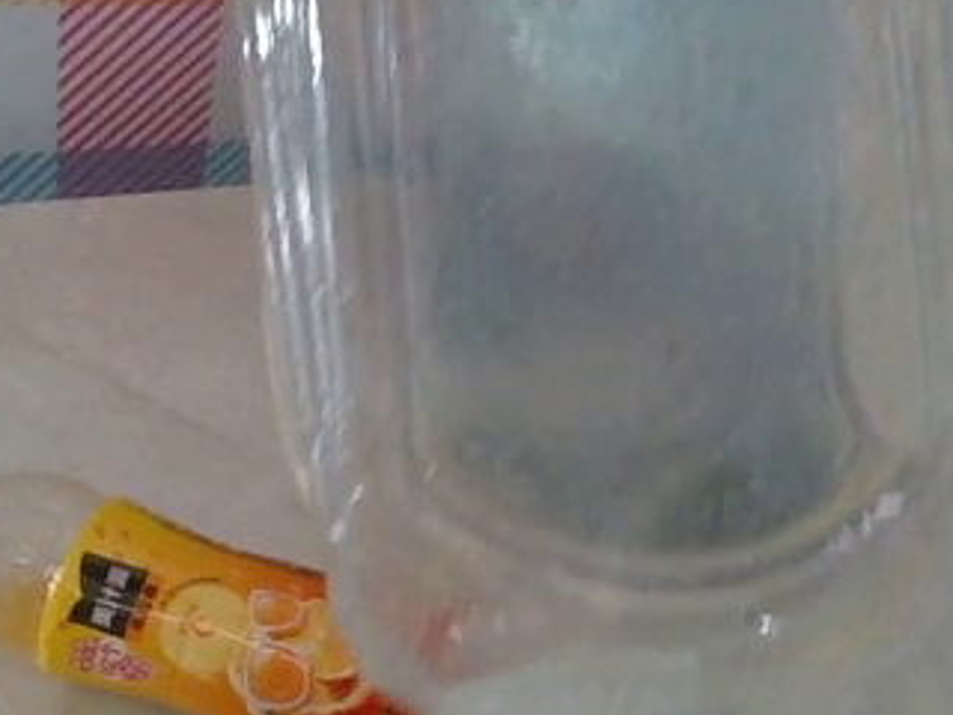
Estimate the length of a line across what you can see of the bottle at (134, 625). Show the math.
Physical size: about 5.5 cm
Edge pixels: (111, 689), (173, 525)
Size in pixels = sqrt((173 - 111)^2 + (689 - 525)^2) = 175 px
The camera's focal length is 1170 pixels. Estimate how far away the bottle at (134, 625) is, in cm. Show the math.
Depth = focal length * physical size / size in pixels = 1170 * 5.5 / 175 = 36.8 cm
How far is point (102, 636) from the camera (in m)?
0.362
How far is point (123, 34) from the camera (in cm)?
62.2
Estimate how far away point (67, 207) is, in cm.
59.6
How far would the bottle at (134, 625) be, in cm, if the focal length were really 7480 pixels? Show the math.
Depth = focal length * physical size / size in pixels = 7480 * 5.5 / 175 = 235.1 cm
